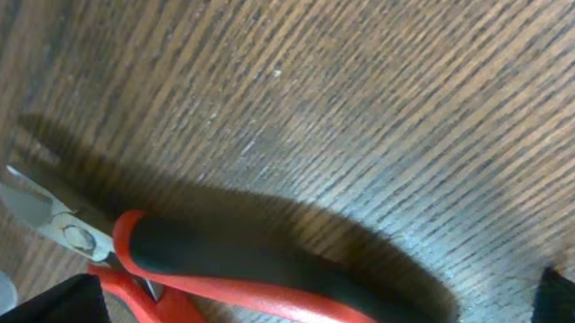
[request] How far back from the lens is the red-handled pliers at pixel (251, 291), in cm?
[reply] Approximately 9.5 centimetres.
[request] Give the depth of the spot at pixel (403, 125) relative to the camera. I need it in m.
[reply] I'd estimate 0.080 metres.
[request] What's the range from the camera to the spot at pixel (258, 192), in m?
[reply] Somewhere near 0.097 metres.
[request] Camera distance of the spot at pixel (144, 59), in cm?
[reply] 8.6 centimetres from the camera.
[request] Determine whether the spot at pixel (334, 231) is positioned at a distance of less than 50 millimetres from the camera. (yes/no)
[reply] No.
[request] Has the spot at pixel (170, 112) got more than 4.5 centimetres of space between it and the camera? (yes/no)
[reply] Yes.
